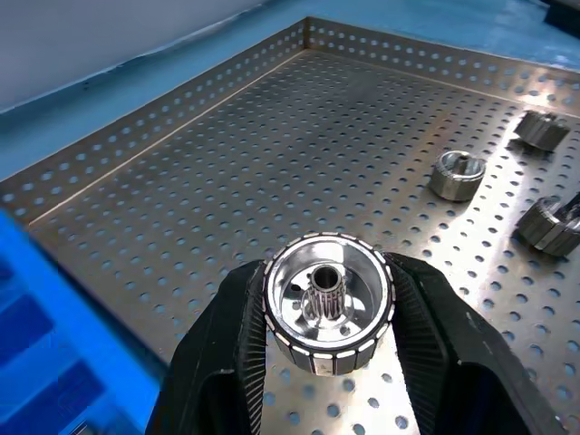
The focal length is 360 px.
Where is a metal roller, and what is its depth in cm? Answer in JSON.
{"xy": [458, 172], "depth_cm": 26.9}
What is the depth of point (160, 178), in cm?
30.3
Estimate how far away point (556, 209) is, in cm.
22.9
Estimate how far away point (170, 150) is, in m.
0.328
